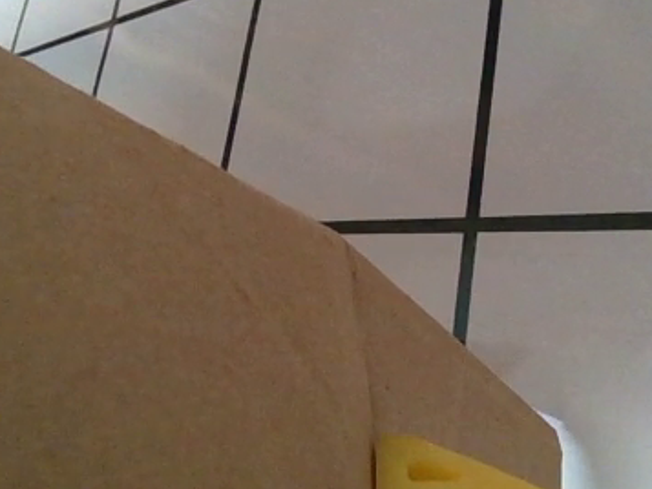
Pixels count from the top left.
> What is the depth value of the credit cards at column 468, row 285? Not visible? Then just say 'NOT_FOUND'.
NOT_FOUND
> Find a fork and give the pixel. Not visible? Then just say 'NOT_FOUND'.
NOT_FOUND
> How far away does the cardboard at column 42, row 312 sit from the point where this was shot? Not visible? Then just say 'NOT_FOUND'.
5.5 centimetres
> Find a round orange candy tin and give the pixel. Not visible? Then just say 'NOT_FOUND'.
NOT_FOUND
